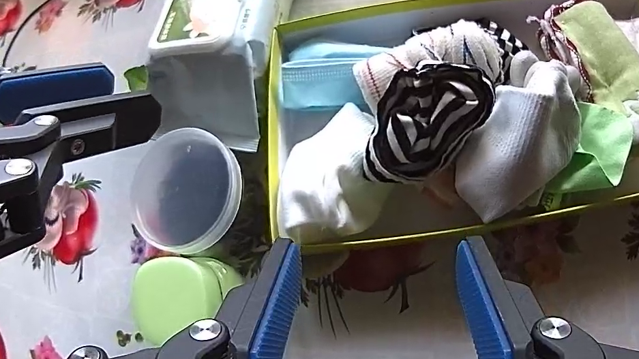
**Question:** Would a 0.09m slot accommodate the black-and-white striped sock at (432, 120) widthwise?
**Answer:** Yes.

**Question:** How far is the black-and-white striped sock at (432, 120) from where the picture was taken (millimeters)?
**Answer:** 204mm.

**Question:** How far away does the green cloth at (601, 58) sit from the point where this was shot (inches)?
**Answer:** 9.1in.

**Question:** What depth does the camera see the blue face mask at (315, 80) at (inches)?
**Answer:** 10.1in.

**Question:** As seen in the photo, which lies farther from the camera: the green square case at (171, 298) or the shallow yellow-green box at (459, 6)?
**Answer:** The shallow yellow-green box.

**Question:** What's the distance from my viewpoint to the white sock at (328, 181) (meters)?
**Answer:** 0.209m.

